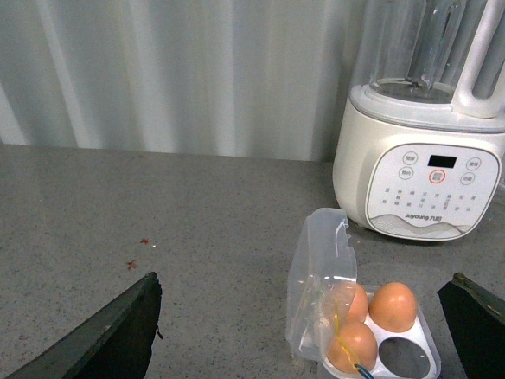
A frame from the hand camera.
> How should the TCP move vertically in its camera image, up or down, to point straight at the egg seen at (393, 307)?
down
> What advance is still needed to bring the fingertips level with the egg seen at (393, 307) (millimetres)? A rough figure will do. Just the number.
152
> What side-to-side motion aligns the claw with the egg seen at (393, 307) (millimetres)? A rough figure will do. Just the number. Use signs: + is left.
-104
